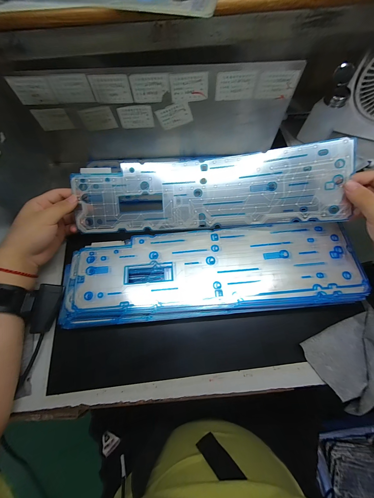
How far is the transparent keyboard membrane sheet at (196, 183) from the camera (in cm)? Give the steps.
Opposite edges: (78, 206), (353, 173)
Actual size ≈ 43.5 cm
Size in pixels = sqrt((353 - 78)^2 + (206 - 173)^2) = 277 px
Focal length ≈ 200 px
Distance = focal length * actual size / size in pixels = 200 * 43.5 / 277 = 31.4 cm
